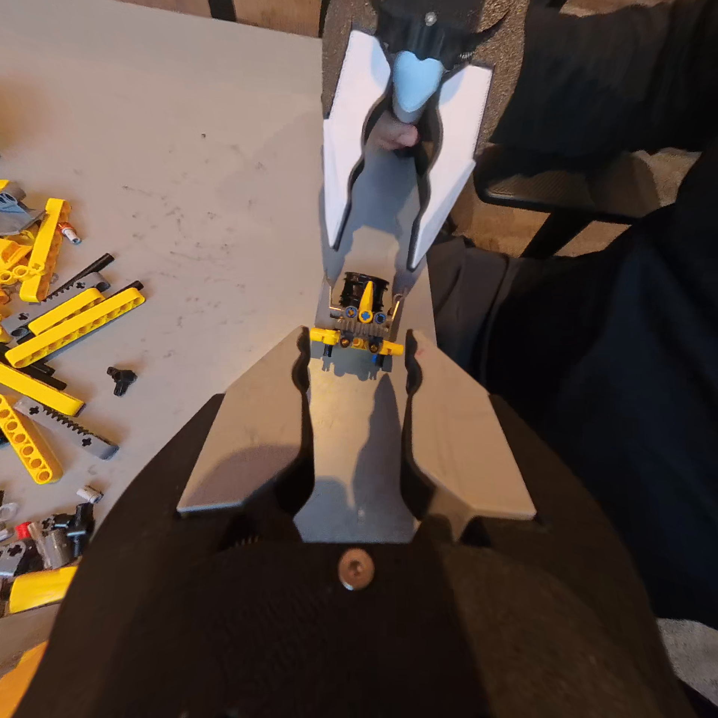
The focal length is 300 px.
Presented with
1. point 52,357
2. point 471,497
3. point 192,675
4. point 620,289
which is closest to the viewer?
point 192,675

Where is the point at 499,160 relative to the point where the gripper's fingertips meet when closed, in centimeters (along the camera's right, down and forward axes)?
(15.4, -20.2, 17.7)

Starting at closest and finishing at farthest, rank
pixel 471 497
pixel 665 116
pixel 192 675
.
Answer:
pixel 192 675 → pixel 471 497 → pixel 665 116

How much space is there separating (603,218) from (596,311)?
210 millimetres

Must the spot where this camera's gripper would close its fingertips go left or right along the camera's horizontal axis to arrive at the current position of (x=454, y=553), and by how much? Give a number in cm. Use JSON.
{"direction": "right", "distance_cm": 1.7}

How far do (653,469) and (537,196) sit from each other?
0.927 ft

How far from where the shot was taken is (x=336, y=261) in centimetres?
22.5

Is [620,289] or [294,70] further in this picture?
[294,70]

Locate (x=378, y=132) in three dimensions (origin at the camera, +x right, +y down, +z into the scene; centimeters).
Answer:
(1.3, -15.8, 21.1)

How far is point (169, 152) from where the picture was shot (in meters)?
0.223

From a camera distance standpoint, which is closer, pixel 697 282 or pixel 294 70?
pixel 697 282

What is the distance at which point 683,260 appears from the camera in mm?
193

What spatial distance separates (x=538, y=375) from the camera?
25.4 centimetres

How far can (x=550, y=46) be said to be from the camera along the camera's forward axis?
0.236m

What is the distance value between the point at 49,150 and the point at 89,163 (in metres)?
0.027

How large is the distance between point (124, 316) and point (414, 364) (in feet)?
0.614

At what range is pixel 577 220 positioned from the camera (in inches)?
15.54

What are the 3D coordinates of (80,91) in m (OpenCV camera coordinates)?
(-0.206, -0.198, 0.223)

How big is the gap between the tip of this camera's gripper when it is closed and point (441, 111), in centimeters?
12.2

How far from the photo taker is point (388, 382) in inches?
8.15

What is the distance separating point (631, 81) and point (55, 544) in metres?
0.506

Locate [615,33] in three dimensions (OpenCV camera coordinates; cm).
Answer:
(20.4, -25.9, 24.0)

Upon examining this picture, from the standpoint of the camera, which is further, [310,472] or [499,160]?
[499,160]

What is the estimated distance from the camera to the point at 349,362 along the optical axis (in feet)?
0.676

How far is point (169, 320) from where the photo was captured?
0.630ft

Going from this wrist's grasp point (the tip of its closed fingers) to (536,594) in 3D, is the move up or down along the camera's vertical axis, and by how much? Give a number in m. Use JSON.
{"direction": "down", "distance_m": 0.052}

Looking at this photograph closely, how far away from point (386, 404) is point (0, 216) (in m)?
0.267
